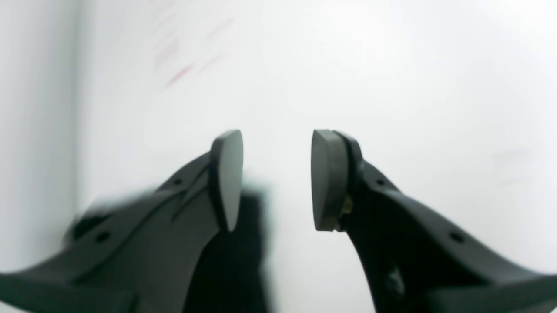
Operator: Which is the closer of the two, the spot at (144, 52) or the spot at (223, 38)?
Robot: spot at (223, 38)
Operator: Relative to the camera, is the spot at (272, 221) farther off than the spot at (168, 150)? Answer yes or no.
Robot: no
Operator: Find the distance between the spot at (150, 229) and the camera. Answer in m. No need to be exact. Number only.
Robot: 0.06
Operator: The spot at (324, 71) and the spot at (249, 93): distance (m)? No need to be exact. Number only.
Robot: 0.08
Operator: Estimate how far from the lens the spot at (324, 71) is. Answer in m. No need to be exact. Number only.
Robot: 0.22
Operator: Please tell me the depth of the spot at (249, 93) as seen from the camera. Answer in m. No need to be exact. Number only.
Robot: 0.24
